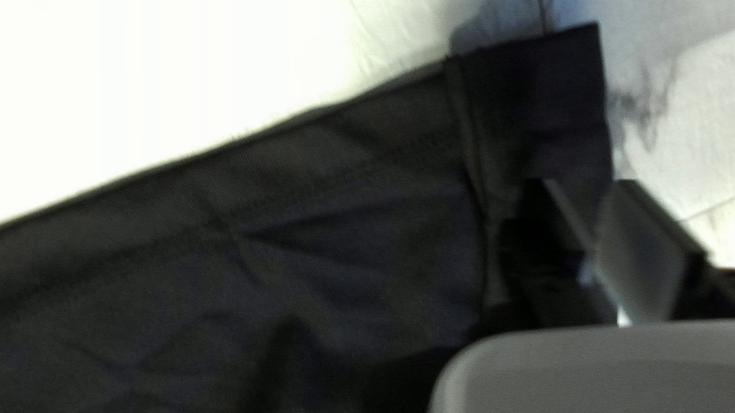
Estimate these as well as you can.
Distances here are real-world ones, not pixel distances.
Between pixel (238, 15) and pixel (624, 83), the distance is 13 centimeters.
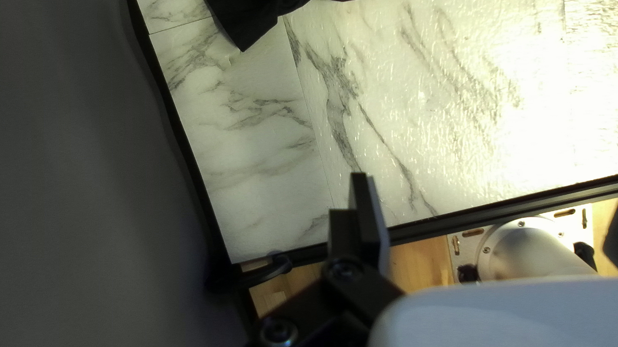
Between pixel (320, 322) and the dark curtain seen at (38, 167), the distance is 31 centimeters.
